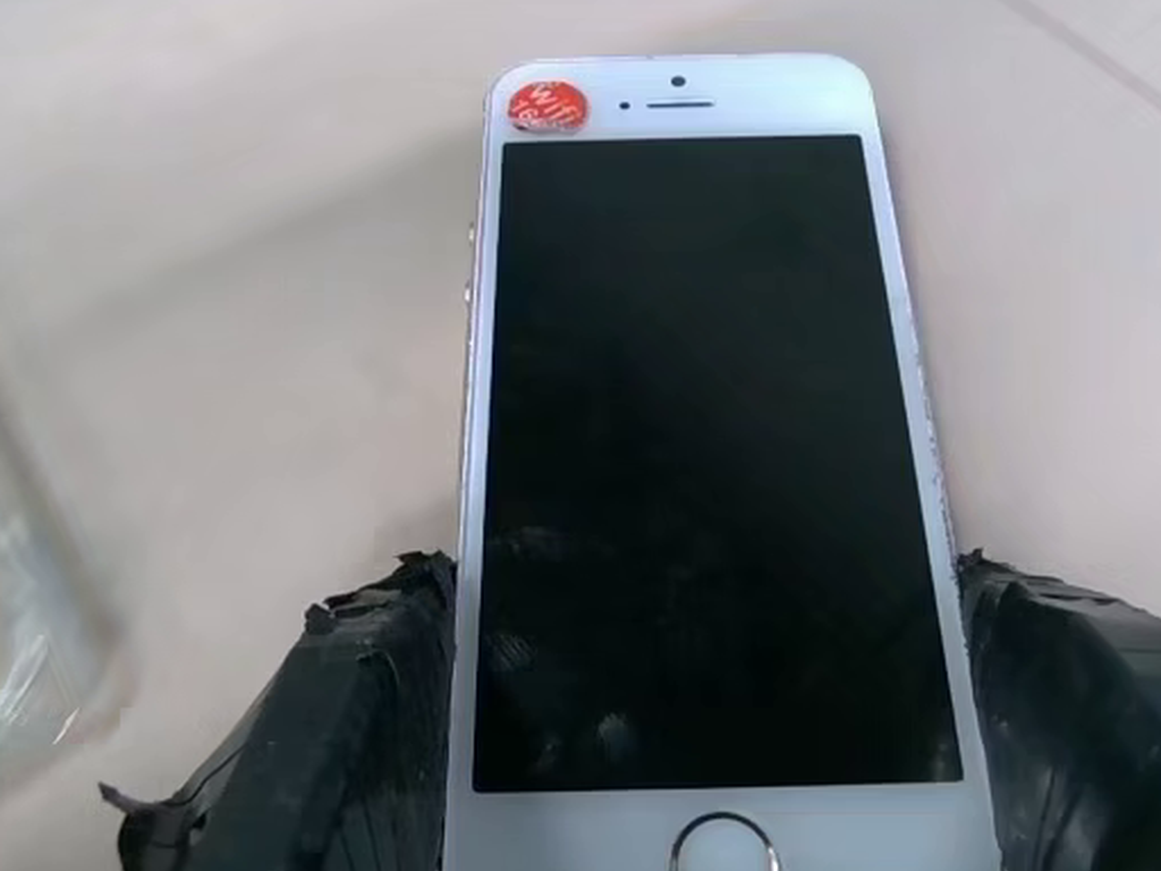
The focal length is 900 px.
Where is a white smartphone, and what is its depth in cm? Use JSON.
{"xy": [715, 740], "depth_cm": 9.4}
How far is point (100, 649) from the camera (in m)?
0.104
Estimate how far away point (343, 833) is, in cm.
6.1
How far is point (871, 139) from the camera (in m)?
0.129
